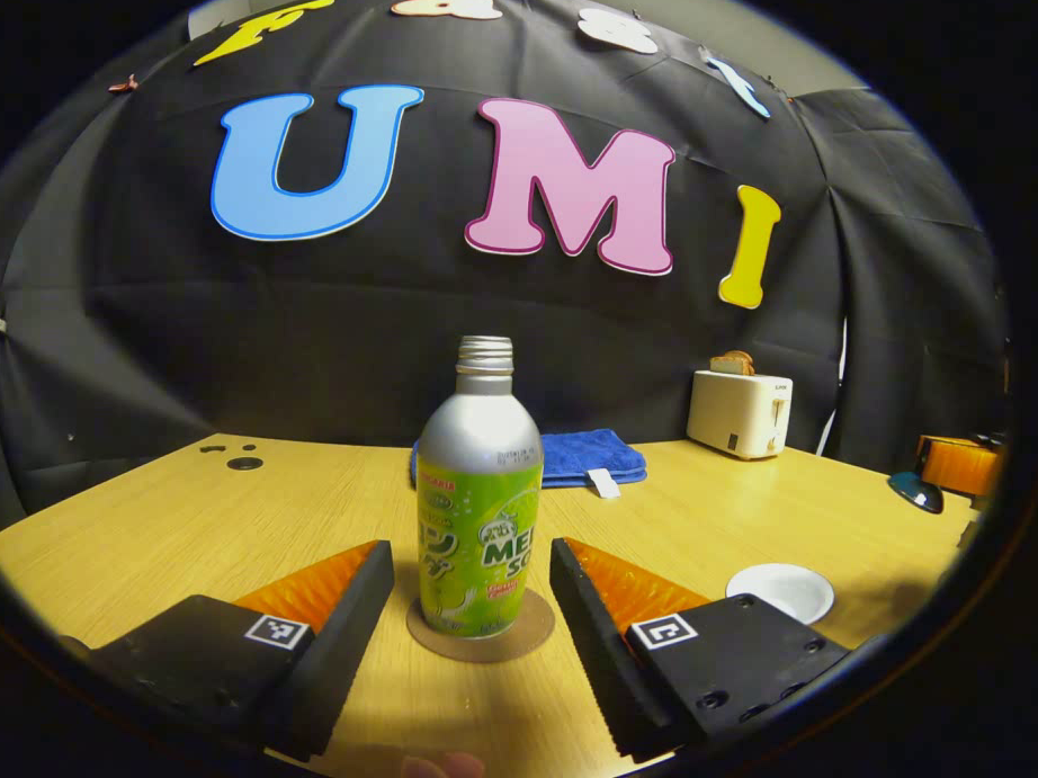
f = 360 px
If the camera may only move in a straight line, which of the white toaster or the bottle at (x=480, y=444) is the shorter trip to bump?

The bottle

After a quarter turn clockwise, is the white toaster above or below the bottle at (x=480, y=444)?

Below

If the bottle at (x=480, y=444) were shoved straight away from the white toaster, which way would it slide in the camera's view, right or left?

Left

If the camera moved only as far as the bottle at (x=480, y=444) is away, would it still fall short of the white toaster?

Yes

